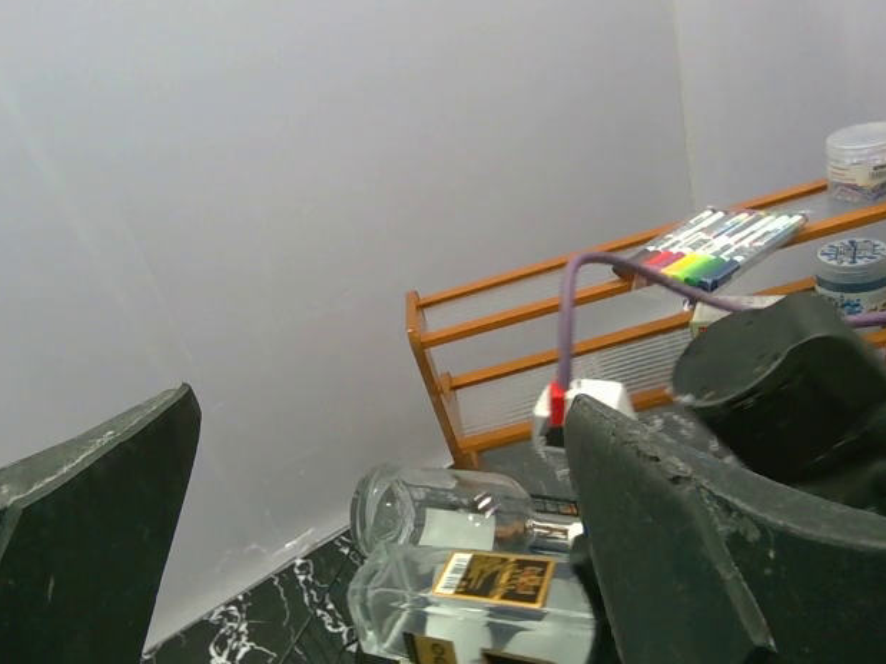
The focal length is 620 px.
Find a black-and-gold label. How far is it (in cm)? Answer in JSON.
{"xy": [505, 578], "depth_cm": 39.0}
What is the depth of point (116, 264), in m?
0.662
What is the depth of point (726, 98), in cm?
83.6
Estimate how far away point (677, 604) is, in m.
0.091
